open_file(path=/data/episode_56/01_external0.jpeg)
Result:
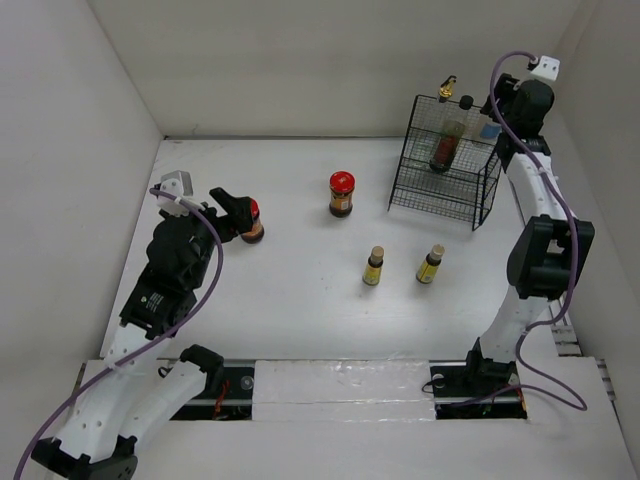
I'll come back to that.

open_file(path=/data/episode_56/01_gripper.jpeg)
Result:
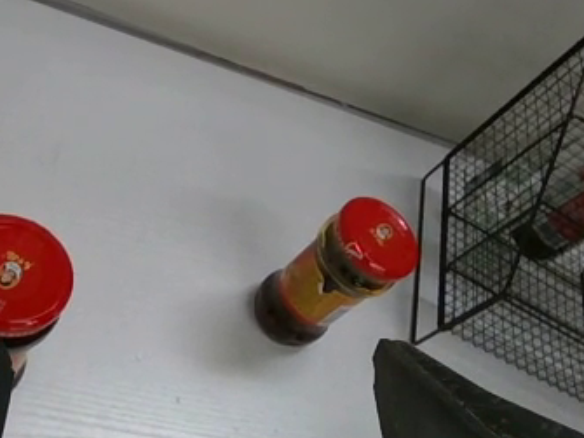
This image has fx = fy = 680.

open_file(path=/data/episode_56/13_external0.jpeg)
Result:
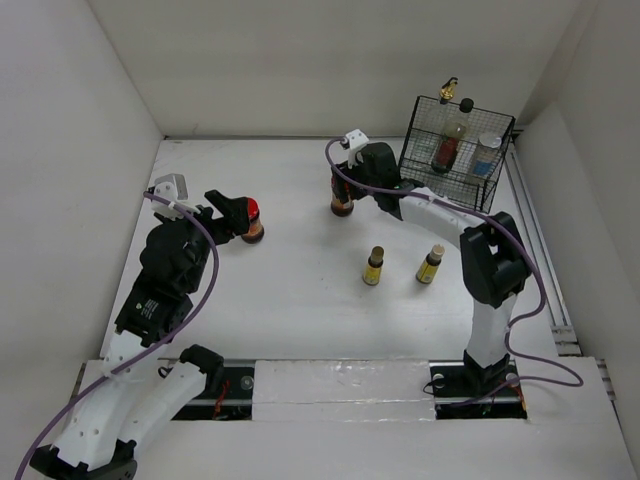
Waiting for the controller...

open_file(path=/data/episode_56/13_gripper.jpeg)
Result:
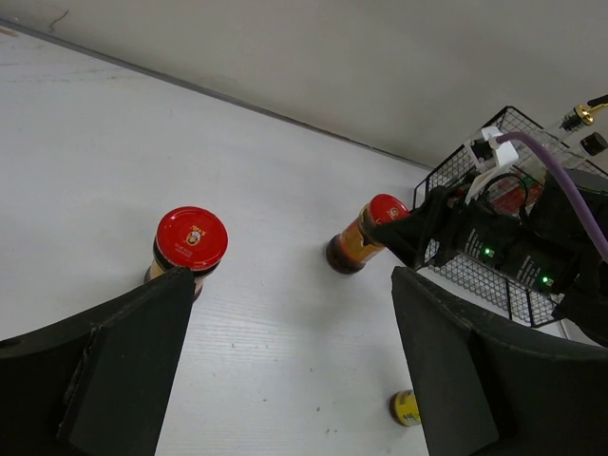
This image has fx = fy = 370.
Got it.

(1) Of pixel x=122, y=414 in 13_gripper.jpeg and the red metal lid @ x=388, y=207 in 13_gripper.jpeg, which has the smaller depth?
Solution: pixel x=122, y=414 in 13_gripper.jpeg
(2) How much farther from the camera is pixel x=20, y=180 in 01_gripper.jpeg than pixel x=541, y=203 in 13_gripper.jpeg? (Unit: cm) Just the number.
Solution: 17.2
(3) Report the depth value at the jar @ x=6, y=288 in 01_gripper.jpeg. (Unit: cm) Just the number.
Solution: 31.5
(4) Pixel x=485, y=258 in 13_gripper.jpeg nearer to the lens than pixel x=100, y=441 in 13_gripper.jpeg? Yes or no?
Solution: No.
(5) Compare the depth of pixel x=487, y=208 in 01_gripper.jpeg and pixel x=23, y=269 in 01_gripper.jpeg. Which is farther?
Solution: pixel x=487, y=208 in 01_gripper.jpeg
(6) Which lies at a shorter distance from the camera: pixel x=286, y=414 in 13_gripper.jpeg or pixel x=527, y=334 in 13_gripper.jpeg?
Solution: pixel x=527, y=334 in 13_gripper.jpeg
